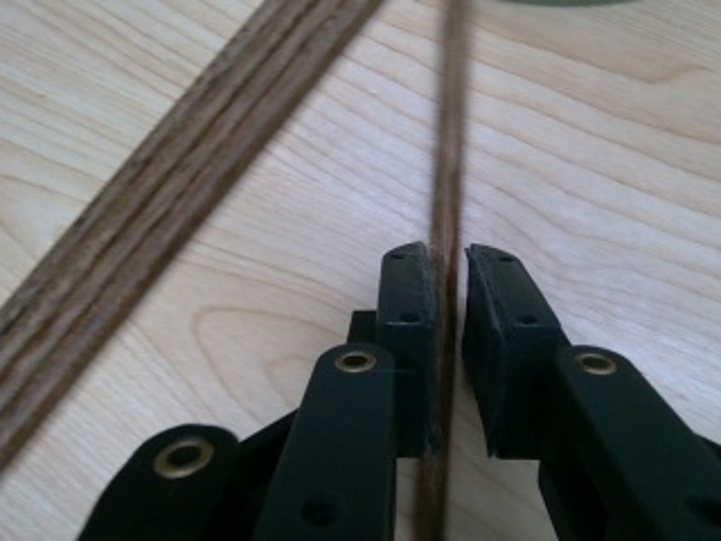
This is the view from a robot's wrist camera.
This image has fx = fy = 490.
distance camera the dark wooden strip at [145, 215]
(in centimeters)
12.5 cm, roughly.
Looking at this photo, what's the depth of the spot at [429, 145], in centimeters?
12.9 cm.
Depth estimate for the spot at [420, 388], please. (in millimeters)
Its depth is about 76 mm.
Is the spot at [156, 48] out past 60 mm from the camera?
yes
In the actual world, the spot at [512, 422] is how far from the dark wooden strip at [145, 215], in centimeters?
Just about 9.8 cm.
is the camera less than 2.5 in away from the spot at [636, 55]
no
